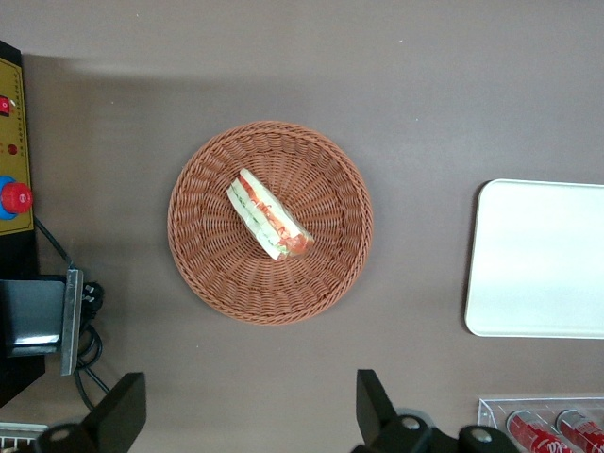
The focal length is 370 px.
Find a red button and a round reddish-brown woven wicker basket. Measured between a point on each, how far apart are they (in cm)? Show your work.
Red button: pixel (12, 148), depth ≈ 50.1 cm
Round reddish-brown woven wicker basket: pixel (204, 274), depth ≈ 54.7 cm
Difference across the image ≈ 30.8 cm
Depth difference = 54.7 − 50.1 = 4.6 cm
Straight-line distance = √(difference across the image² + depth difference²) = √(30.8² + 4.6²) = 31.1 cm
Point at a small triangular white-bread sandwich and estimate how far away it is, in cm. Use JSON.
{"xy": [270, 215], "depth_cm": 47.2}
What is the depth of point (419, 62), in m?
0.57
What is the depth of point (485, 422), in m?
0.65
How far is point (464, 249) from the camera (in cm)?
60.8
